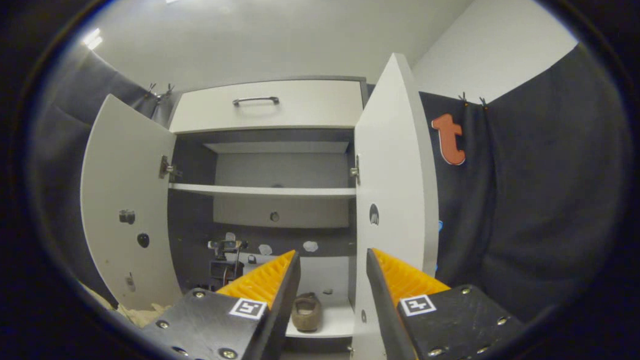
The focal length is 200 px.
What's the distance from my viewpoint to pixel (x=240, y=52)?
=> about 132.2 cm
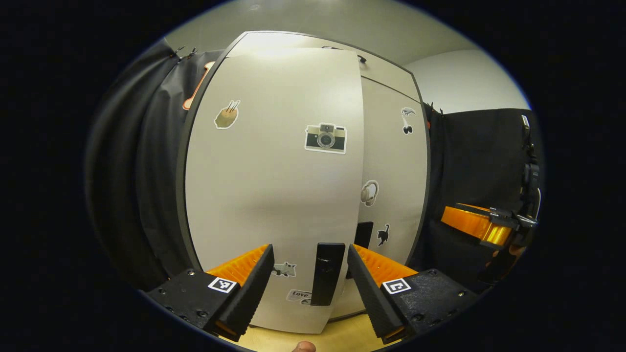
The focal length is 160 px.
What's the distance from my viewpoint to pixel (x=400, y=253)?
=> about 29.4 cm
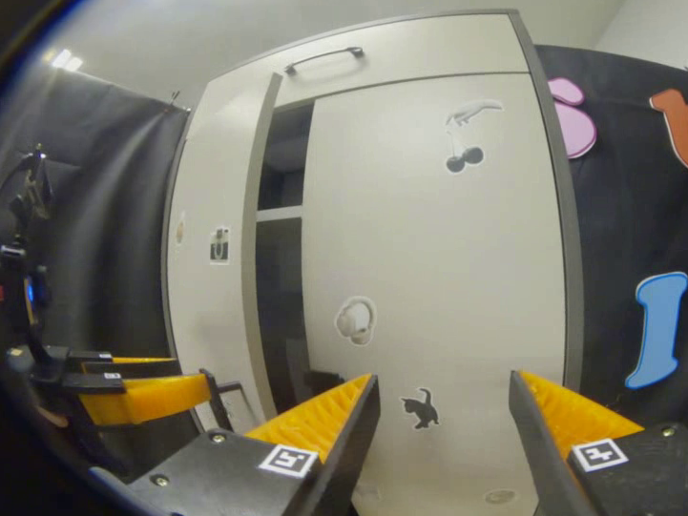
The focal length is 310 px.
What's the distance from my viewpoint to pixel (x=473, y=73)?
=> about 25.0 cm
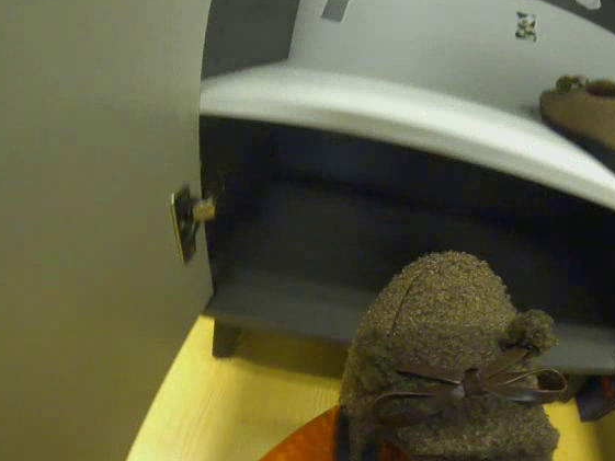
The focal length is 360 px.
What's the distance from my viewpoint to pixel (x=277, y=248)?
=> about 39.9 cm
